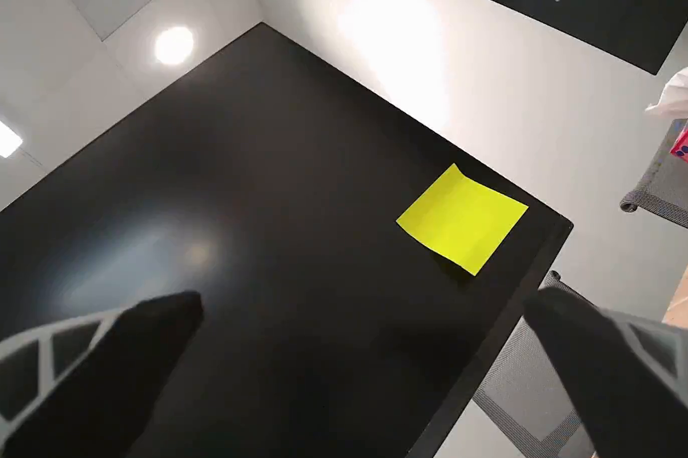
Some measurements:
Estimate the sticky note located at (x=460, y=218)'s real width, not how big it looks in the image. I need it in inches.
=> 2.8 in
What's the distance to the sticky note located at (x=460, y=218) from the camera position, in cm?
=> 38.4 cm
